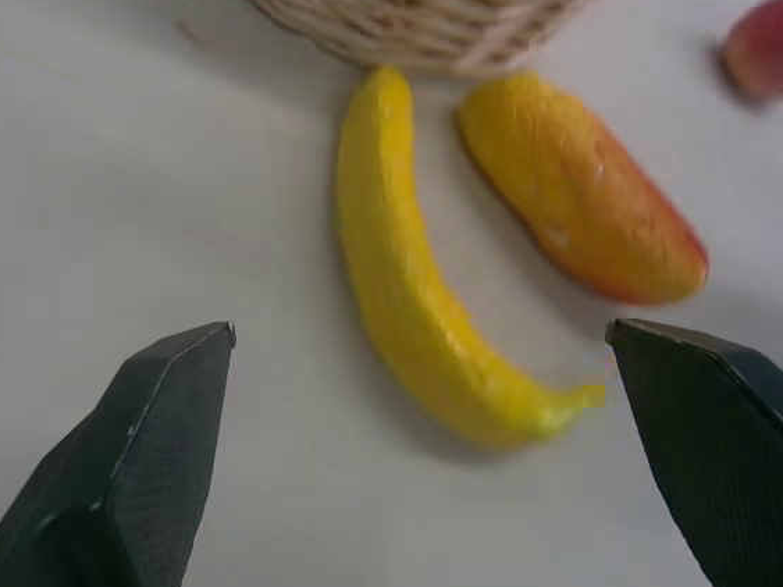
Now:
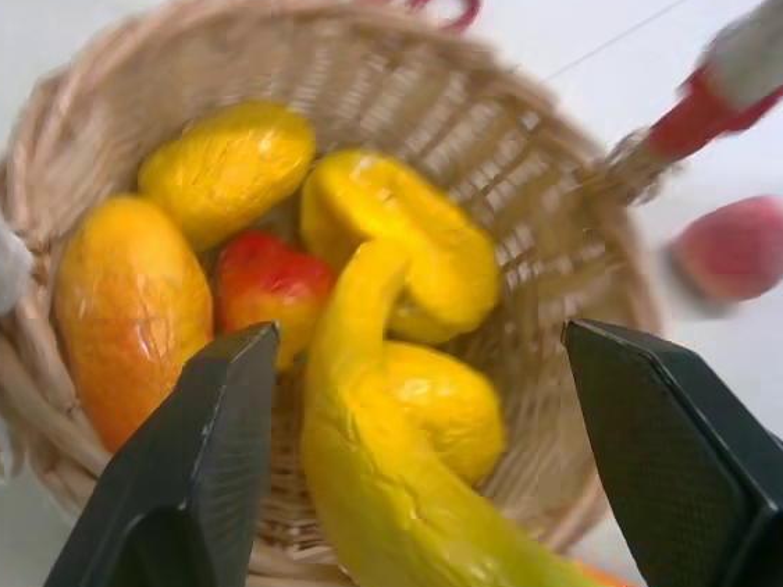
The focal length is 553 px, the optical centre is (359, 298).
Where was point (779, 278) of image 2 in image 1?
out of view
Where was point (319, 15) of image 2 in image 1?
out of view
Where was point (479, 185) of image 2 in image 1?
out of view
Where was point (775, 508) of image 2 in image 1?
on the gripper
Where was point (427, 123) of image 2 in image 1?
out of view
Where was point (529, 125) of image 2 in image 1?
out of view
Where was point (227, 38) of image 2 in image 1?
out of view
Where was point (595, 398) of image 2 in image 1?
on the gripper
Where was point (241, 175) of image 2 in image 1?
out of view
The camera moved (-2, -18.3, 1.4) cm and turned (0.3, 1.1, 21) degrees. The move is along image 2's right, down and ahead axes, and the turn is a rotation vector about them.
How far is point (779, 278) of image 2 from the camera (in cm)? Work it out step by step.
Match in image 1: out of view, so can't triangulate
Depth by eye ≈ 32.1 cm
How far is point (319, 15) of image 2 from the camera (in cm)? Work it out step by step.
Match in image 1: out of view, so can't triangulate
Depth by eye ≈ 21.6 cm
